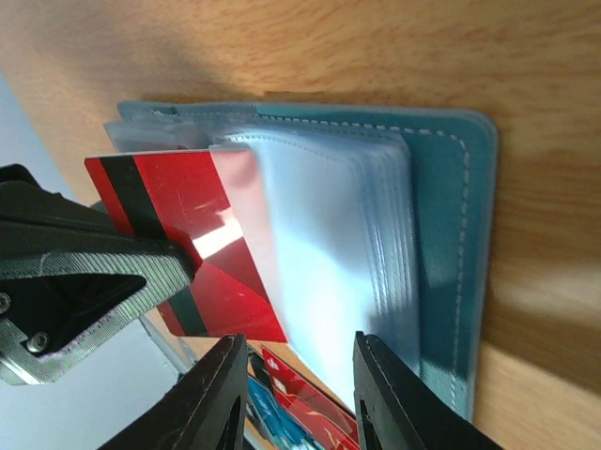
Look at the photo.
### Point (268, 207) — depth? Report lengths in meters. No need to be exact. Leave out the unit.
0.11

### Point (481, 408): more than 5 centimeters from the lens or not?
Yes.

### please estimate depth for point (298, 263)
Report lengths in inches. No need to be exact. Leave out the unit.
4

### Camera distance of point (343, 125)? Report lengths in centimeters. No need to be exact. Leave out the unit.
8

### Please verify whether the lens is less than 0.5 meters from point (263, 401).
Yes.

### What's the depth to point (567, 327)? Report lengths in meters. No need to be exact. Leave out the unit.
0.06

